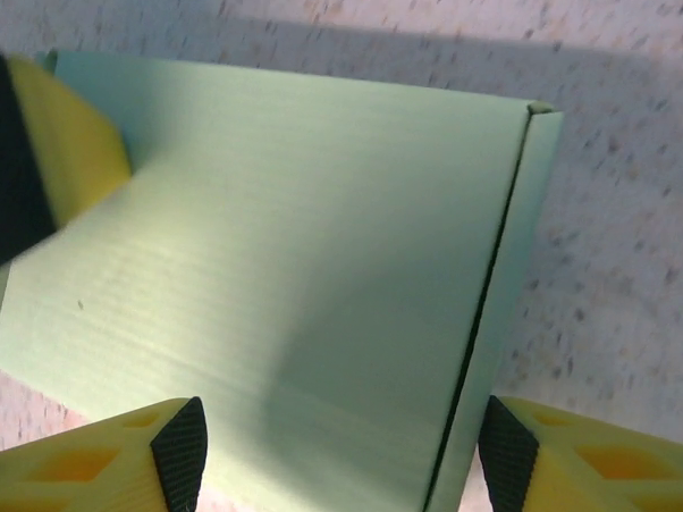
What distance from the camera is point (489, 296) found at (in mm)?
90

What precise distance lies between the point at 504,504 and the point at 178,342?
83mm

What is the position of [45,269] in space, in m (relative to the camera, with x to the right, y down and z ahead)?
(-0.090, 0.004, 0.132)

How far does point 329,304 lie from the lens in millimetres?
102

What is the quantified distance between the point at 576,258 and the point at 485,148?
49 millimetres

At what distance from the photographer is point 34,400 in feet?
0.620

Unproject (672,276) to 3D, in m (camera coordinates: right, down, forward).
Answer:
(0.083, 0.005, 0.111)

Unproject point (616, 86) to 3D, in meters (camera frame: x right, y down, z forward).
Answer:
(0.073, -0.045, 0.117)

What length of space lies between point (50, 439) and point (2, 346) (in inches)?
3.53

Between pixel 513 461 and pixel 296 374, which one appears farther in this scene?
pixel 296 374

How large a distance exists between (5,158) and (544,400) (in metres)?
0.137

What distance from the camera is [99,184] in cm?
10.4

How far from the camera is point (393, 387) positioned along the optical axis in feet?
0.314

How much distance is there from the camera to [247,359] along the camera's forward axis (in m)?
0.108

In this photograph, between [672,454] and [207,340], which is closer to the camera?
[672,454]

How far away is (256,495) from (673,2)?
0.161m

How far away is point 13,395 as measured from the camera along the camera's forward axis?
194 millimetres

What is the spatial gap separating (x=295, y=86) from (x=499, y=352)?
7.6 cm

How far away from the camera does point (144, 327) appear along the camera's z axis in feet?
0.392

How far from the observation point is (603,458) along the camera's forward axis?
2.76 inches

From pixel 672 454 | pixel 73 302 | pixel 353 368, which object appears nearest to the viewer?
pixel 672 454

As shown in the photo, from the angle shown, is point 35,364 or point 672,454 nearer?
point 672,454

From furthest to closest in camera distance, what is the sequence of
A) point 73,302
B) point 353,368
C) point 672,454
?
point 73,302, point 353,368, point 672,454
